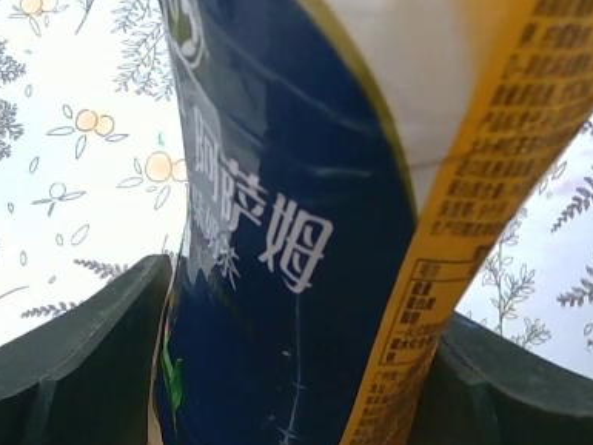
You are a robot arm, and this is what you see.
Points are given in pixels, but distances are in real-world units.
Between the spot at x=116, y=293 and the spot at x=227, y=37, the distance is 7.5 cm.
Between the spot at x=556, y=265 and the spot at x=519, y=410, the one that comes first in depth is the spot at x=519, y=410.
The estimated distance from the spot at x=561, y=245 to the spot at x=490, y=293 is 3.6 cm.
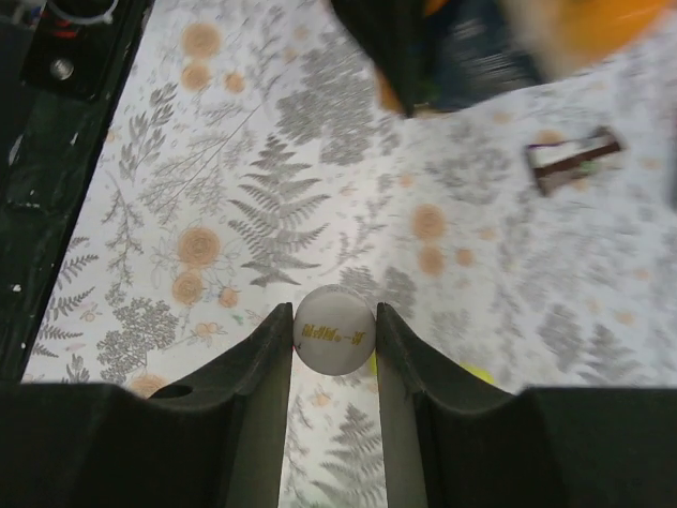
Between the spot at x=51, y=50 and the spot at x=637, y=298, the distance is 68.3 cm.
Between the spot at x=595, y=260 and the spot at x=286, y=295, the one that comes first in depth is the spot at x=286, y=295.
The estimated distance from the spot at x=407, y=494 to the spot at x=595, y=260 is 49.3 cm.
